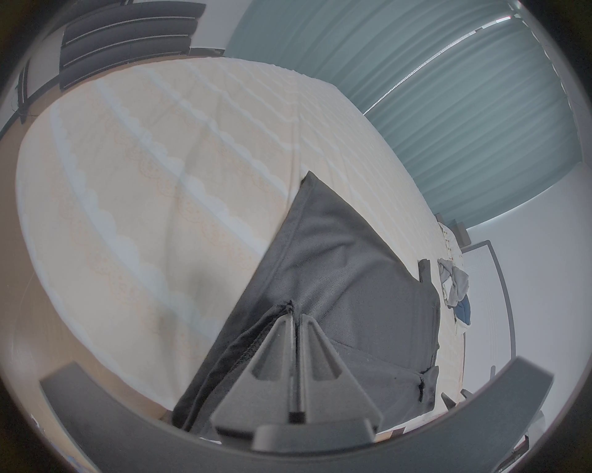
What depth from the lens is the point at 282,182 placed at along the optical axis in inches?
7.41

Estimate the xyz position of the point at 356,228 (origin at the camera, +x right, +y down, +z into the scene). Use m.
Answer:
(0.091, -0.011, 0.227)

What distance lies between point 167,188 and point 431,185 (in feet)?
6.281

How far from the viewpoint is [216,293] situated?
0.354 feet

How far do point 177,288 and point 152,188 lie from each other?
84 millimetres

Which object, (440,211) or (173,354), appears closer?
(173,354)

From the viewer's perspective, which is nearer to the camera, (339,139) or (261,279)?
(261,279)

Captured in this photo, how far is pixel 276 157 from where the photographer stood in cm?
20.2

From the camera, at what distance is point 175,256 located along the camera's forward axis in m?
0.099

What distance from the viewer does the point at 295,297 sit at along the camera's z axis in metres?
0.139

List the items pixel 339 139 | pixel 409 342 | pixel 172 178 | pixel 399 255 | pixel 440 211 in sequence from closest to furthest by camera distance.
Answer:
pixel 172 178 → pixel 409 342 → pixel 399 255 → pixel 339 139 → pixel 440 211

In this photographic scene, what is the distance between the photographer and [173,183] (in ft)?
0.371

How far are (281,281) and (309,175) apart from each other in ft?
0.444

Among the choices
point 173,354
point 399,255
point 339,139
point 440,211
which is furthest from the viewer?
point 440,211

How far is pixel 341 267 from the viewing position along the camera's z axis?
18.7cm

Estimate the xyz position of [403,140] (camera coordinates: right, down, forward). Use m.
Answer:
(0.966, -0.854, 1.119)

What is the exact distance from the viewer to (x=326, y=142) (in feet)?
1.015

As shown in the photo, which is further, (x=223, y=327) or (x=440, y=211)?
(x=440, y=211)

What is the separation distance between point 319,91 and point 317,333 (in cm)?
79.8

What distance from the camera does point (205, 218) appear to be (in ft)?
0.399

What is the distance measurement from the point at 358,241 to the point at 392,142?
1.498 metres

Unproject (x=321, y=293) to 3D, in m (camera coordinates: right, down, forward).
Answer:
(0.027, 0.058, 0.157)
